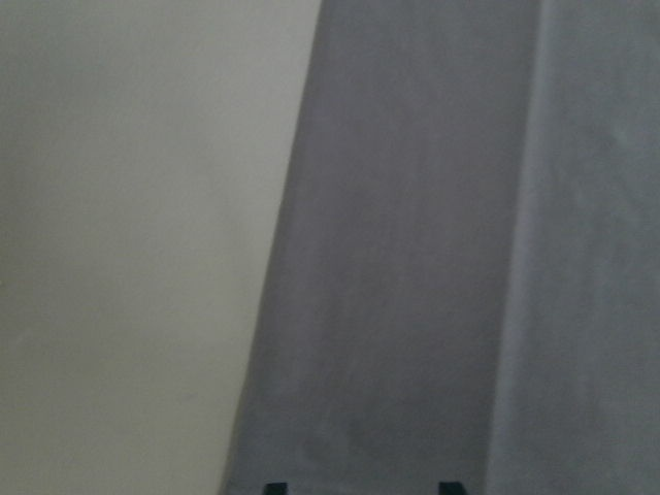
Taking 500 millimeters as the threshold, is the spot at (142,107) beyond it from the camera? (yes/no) no
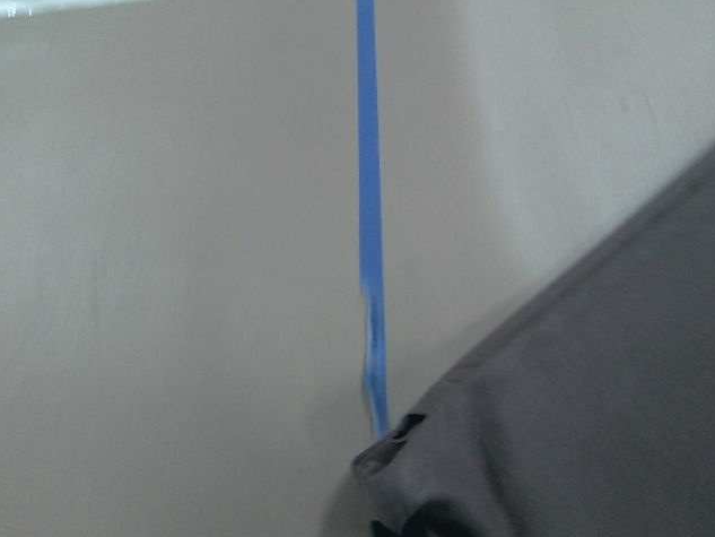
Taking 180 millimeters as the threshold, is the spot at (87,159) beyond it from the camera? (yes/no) yes
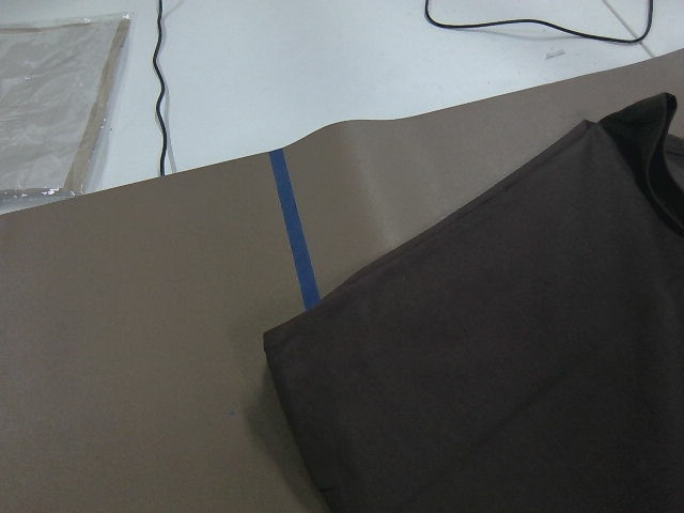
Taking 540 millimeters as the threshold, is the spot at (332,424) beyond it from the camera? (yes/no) no
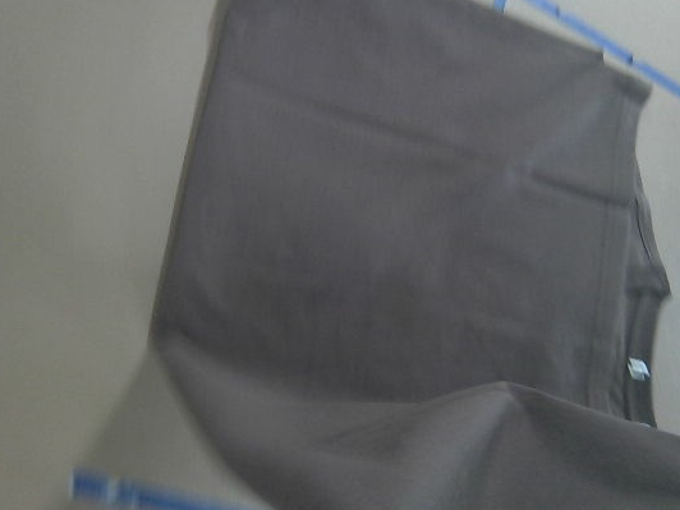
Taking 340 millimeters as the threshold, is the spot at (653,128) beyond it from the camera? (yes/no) yes
